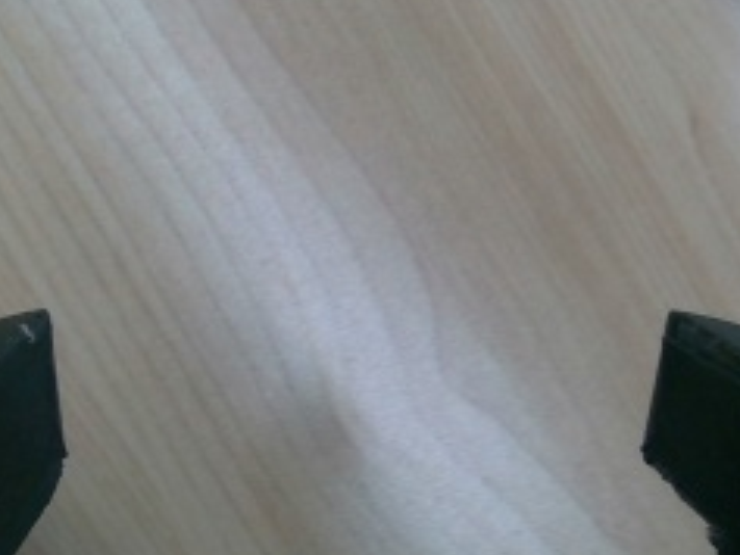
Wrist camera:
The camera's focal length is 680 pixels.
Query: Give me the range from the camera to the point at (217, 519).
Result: 15.3 centimetres.
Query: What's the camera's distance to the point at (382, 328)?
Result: 17.3 centimetres.
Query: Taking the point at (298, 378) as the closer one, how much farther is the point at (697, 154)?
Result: 4.7 centimetres.
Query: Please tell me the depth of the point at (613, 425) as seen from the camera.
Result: 18.7 centimetres.
